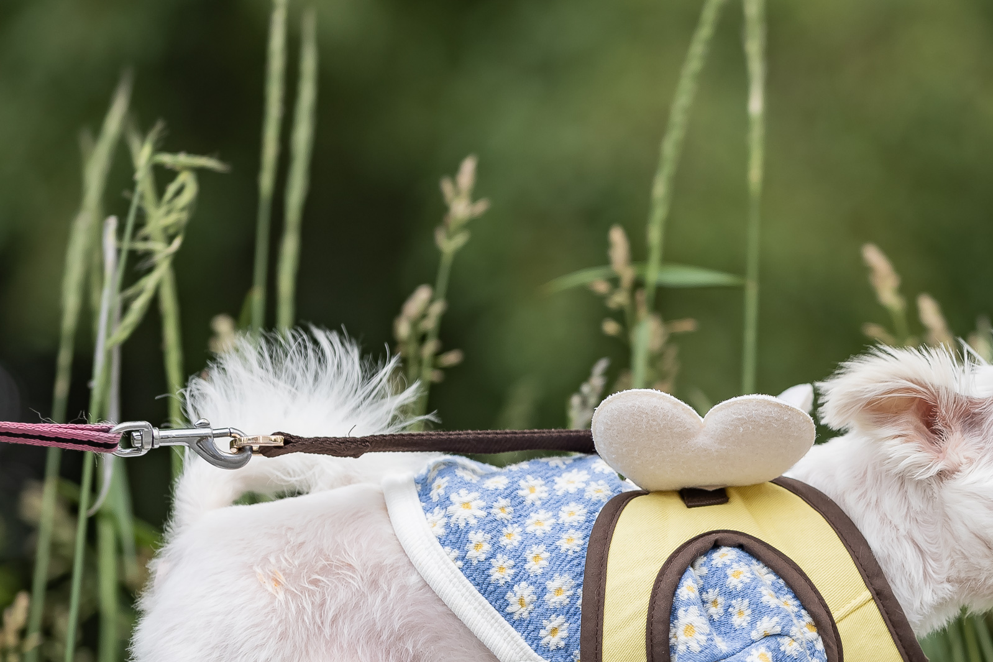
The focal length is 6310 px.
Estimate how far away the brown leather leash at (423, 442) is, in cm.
244.8
